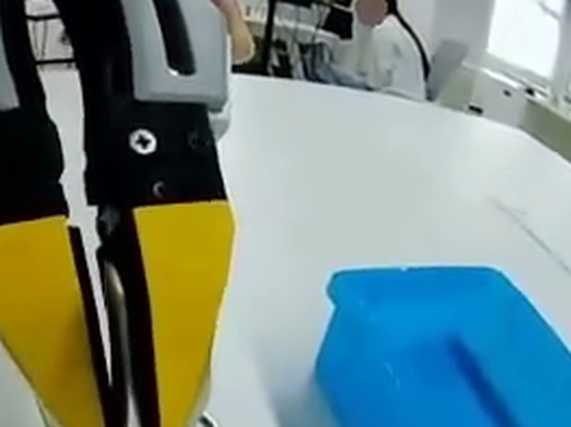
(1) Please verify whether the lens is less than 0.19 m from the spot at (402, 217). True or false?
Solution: False
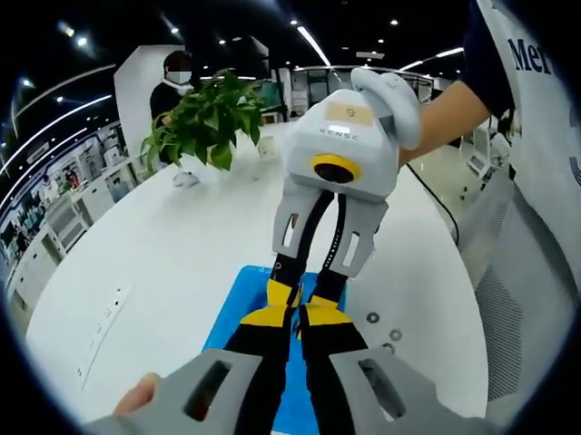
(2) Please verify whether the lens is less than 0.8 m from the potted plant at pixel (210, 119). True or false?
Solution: True
